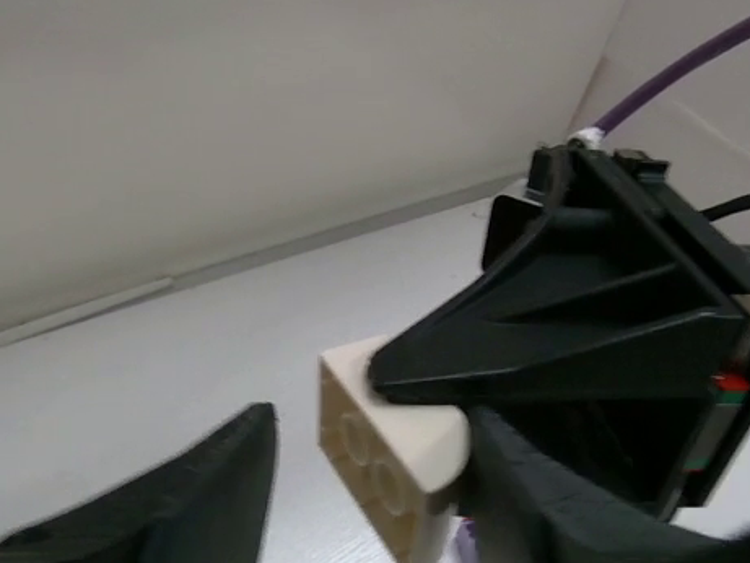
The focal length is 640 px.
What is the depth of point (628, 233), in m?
0.172
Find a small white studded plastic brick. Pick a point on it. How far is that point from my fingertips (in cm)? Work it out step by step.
Where the fingertips would meet: pixel (363, 416), depth ≈ 14.9 cm
Small white studded plastic brick: pixel (401, 456), depth ≈ 12.9 cm
Ahead = object depth - fingertip depth = 12.9 - 14.9 = -2.0 cm
Right of the fingertips ≈ 0.8 cm
Down from the fingertips ≈ 0.6 cm
Distance = sqrt(ahead^2 + right^2 + down^2) = sqrt((-2.0)^2 + 0.8^2 + 0.6^2) = 2.2 cm
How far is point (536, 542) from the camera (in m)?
0.073
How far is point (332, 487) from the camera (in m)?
0.491
